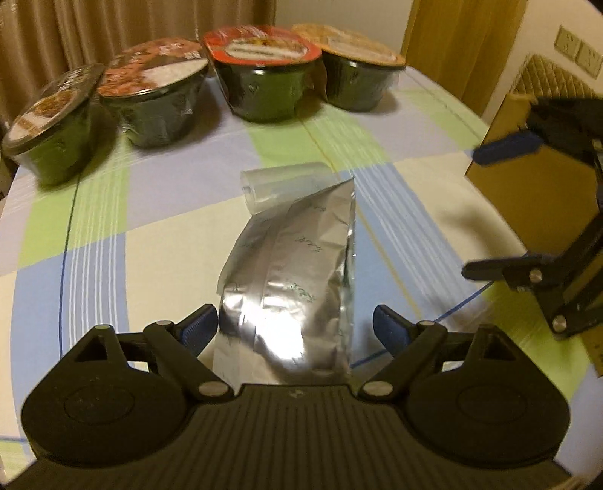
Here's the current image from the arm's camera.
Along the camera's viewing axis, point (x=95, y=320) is 175 millimeters out.
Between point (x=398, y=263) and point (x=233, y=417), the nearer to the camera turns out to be point (x=233, y=417).
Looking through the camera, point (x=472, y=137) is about 369 millimeters away.
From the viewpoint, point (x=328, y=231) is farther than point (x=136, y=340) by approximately 80 millimeters.
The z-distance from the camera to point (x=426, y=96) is 430 millimeters.
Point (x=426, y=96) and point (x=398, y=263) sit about 381 millimeters from each other.
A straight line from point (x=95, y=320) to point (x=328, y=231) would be 190 millimeters long.
